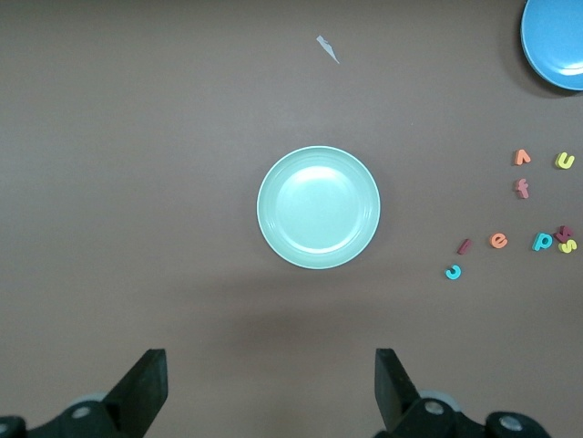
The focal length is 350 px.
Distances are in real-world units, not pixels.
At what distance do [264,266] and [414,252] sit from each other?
0.841 ft

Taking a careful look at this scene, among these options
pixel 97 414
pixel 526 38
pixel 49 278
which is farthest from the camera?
pixel 49 278

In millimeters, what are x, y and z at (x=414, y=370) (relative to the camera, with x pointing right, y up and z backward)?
(210, -260, -617)

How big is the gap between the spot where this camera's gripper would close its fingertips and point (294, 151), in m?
0.43

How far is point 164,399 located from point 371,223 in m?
0.47

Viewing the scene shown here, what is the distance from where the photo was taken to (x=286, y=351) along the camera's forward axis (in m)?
0.61

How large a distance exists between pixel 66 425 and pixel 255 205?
50.1 cm

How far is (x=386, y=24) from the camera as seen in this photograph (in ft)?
1.86

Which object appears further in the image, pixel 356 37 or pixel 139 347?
pixel 139 347

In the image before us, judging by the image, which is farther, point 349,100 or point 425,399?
point 349,100

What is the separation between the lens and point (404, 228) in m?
0.60

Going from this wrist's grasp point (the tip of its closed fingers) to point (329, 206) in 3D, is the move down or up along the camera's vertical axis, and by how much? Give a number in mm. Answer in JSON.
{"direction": "up", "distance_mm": 89}

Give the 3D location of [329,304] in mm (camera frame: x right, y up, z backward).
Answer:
(60, -139, -606)

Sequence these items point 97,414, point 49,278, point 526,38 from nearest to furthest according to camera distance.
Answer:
point 97,414 < point 526,38 < point 49,278

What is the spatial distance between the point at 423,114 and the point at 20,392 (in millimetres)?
844

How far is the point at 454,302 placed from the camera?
23.89 inches

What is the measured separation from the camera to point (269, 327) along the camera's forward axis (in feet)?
2.00

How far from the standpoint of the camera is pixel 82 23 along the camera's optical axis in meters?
0.56

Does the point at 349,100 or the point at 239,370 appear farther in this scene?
the point at 239,370

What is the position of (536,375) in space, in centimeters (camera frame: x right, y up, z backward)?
(42.9, -27.0, -61.9)

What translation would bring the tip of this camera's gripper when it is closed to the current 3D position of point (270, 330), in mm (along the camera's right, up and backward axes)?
(-32, -124, -446)

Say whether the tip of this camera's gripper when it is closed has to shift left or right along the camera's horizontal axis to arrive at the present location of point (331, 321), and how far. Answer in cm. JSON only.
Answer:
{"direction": "right", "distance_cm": 7.4}

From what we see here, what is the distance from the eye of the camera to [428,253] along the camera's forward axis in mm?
599

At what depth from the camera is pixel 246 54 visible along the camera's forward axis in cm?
56.9

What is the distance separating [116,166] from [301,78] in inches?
13.37

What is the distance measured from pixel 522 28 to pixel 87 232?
2.540 ft

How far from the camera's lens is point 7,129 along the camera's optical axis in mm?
579
